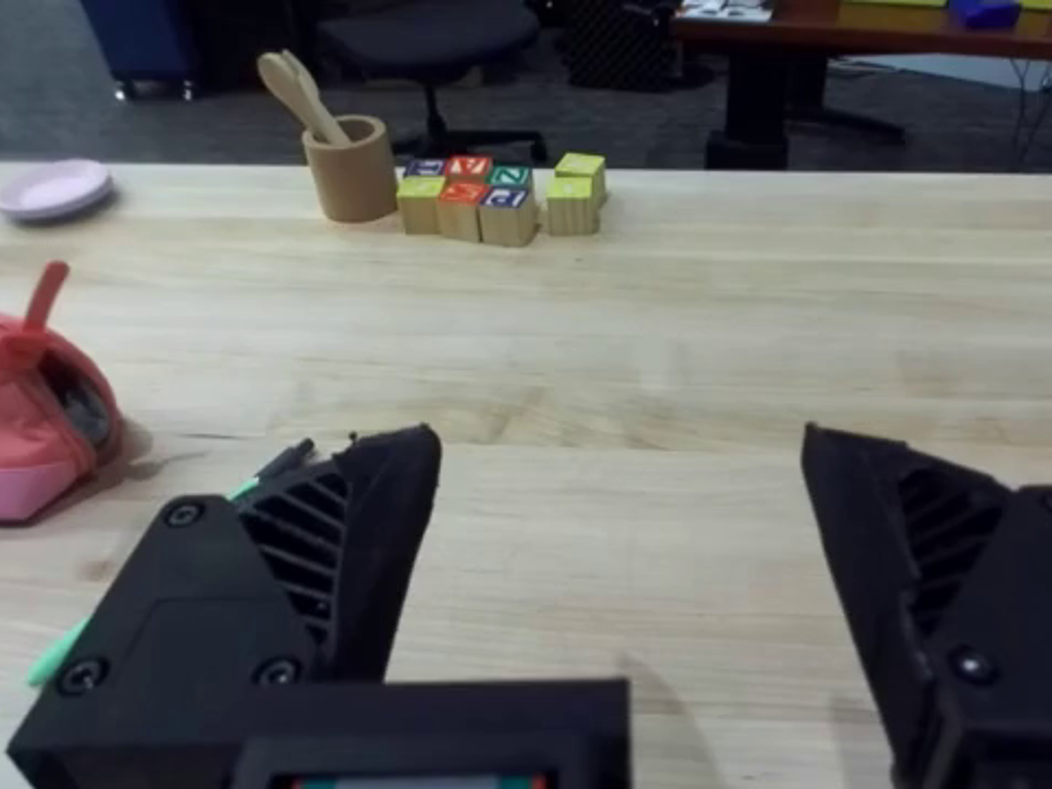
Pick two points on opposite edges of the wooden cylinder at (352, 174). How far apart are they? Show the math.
Physical size: about 7.7 cm
Endpoints: (340, 116), (363, 219)
Size in pixels = sqrt((363 - 340)^2 + (219 - 116)^2) = 106 px
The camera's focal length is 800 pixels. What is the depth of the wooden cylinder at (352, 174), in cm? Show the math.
Distance from the camera = focal length * physical size / size in pixels = 800 * 7.7 / 106 = 58.1 cm
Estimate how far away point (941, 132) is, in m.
2.775
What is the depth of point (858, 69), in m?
3.239
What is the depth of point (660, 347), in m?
0.464
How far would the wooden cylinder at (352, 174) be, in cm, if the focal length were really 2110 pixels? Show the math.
Distance from the camera = focal length * physical size / size in pixels = 2110 * 7.7 / 106 = 153.3 cm
